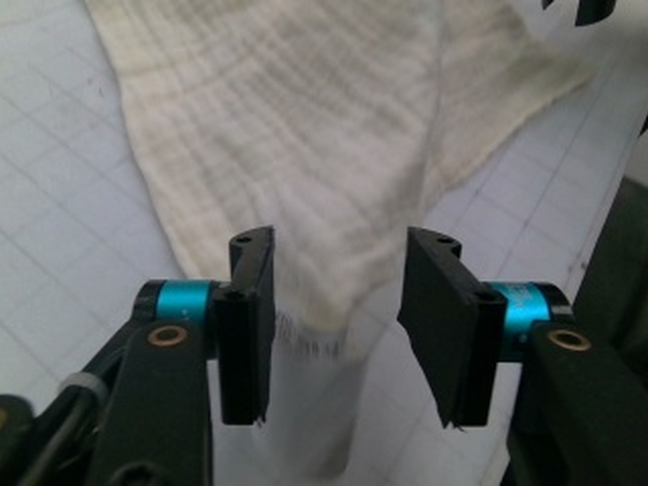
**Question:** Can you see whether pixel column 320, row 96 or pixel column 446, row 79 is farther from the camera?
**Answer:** pixel column 446, row 79

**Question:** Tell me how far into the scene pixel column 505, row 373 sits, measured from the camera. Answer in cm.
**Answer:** 14.5 centimeters

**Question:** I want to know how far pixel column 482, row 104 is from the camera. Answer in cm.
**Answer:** 23.1 centimeters

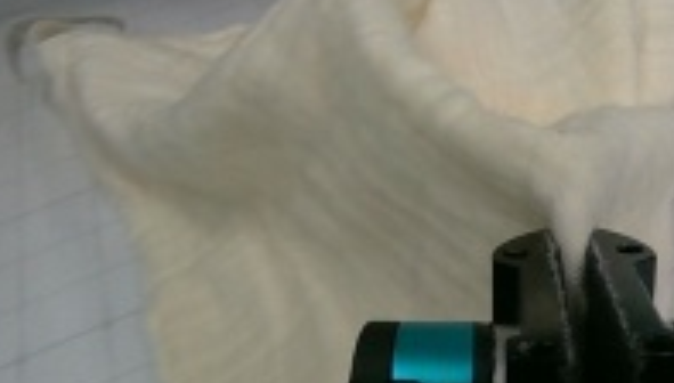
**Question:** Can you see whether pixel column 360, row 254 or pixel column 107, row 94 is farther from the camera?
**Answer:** pixel column 107, row 94

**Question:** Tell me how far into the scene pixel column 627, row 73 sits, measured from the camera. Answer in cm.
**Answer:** 18.7 centimeters

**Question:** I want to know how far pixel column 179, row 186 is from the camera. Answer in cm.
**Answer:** 21.5 centimeters

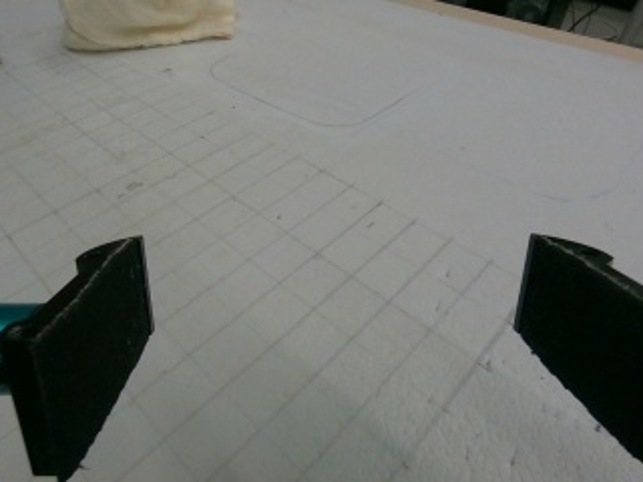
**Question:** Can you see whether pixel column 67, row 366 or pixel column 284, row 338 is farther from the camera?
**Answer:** pixel column 284, row 338

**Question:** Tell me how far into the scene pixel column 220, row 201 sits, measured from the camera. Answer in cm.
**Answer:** 21.9 centimeters

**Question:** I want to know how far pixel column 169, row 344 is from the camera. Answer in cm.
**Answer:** 16.0 centimeters

